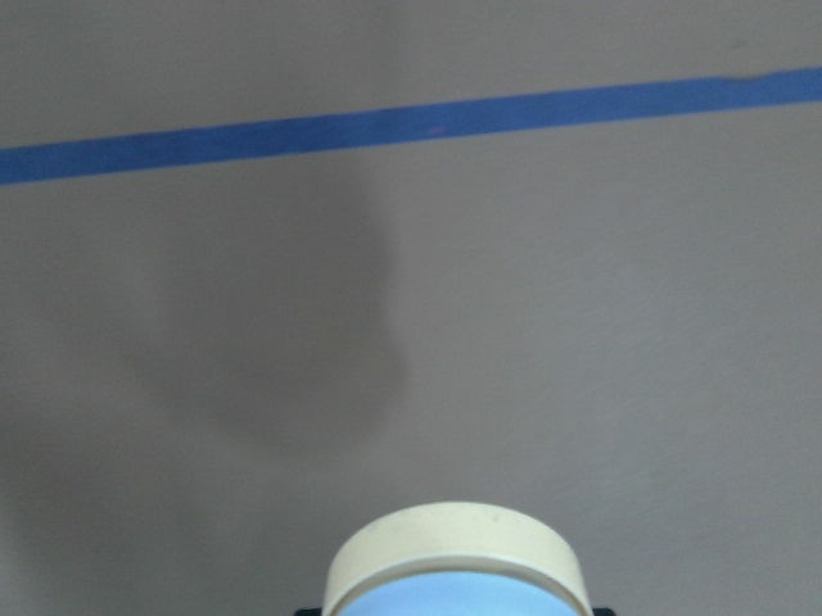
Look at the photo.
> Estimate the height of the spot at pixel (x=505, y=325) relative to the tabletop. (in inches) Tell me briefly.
It's 0.0 inches up.
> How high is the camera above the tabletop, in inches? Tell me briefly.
The camera is at 7.3 inches.
